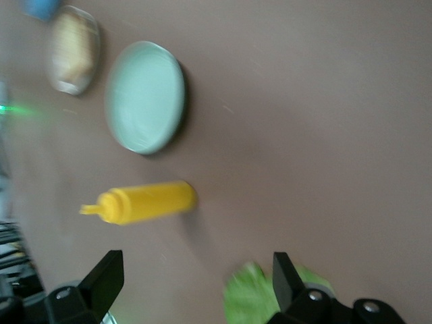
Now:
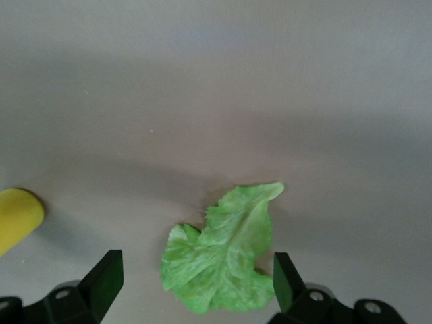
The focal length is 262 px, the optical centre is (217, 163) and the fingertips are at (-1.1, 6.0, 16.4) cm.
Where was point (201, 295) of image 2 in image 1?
[238, 313]
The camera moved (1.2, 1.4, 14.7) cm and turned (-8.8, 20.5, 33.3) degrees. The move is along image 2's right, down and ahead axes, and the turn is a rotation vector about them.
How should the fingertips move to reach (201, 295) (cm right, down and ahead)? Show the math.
Match in image 1: (238, 313)
Lens distortion: small
With the camera's turn undone = (238, 313) rotated by (8.8, -20.5, -33.3) degrees = (212, 256)
Shift in y = 256 - 295 = -39 px
Pixels from centre = 256 - 163 = 93 px
Depth = (focal length * move down - pixels from centre * move ahead) / shift = (262 * 1.4 - 93 * 14.7) / (-39) = (366.8 - 1367.1) / (-39) = -1000.3 / (-39) = 25.6 cm
Right of the camera = (x - centre x) * depth / focal length = (201 - 217) * 25.6 / 262 = -1.6 cm
Down from the camera = (y - centre y) * depth / focal length = (295 - 163) * 25.6 / 262 = 12.9 cm
Offset = (right, down, depth) - fingertips = (-1.6, 12.9, 25.6) - (-1.1, 6.0, 16.4) = (-0.5, 6.9, 9.2) cm
Is that point where the fingertips would close? no
